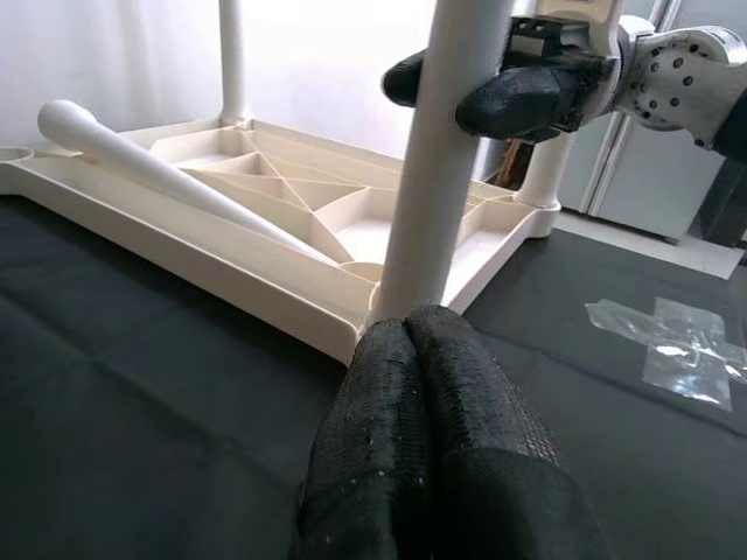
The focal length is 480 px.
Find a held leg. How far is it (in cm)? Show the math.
Location: (437, 175)
Edges: (406, 153), (471, 168)
Apparent span = √((471 - 406)² + (168 - 153)²) = 67 px
Actual span ≈ 3.1 cm
Depth = focal length × actual span / apparent span = 480 × 3.1 / 67 = 22.2 cm
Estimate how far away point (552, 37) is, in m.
0.252
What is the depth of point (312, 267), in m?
0.334
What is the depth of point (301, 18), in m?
0.839
